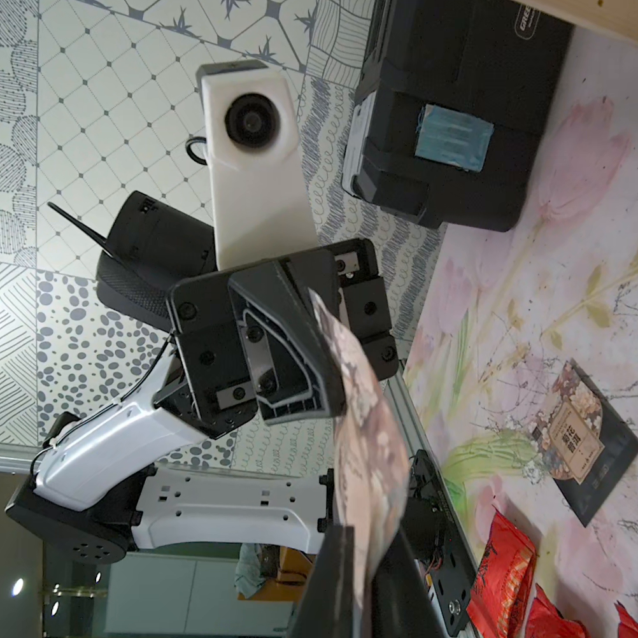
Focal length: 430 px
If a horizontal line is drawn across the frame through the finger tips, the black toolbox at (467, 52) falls above it.
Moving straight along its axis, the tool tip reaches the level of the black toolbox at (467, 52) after 39 cm.
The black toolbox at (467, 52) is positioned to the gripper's right.
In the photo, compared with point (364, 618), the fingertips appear higher.
